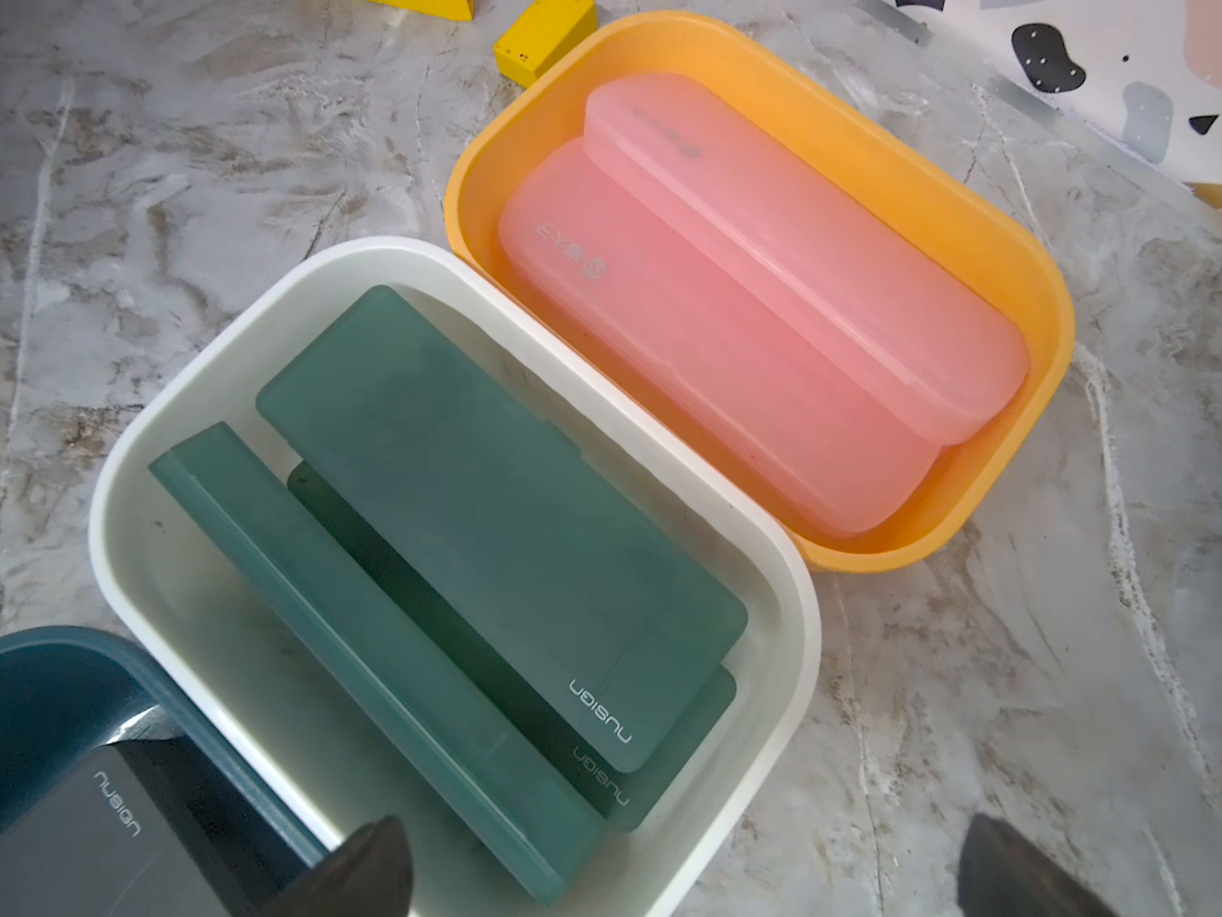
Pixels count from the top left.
1. i need the depth for the orange bin
Use cm.
25.1 centimeters
2. Find the distance between the pink case near (923, 342) and the orange bin near (970, 237). Use cm.
6.6 centimeters
3. How far is the pink case near (923, 342) from where the picture was taken? Use cm.
22.3 centimeters
4. The length of the pink case near (923, 342) is what? Use cm.
21.1 centimeters
